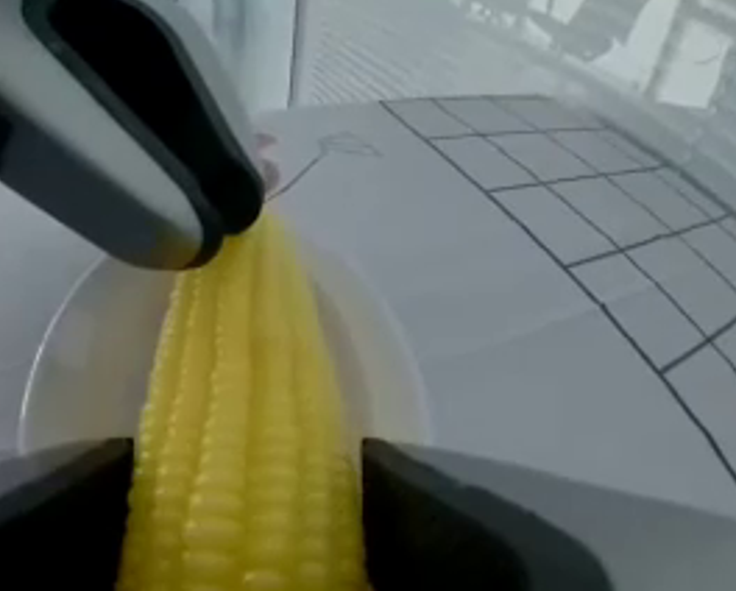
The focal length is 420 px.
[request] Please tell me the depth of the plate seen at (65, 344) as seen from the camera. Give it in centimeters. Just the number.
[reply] 12.0
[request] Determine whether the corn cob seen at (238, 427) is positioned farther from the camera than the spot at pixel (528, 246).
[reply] no
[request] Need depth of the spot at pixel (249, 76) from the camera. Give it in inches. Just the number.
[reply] 55.2
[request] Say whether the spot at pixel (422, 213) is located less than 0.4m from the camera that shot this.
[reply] yes
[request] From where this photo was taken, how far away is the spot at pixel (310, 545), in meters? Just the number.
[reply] 0.070
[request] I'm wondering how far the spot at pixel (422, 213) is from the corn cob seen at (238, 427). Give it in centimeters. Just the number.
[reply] 17.0
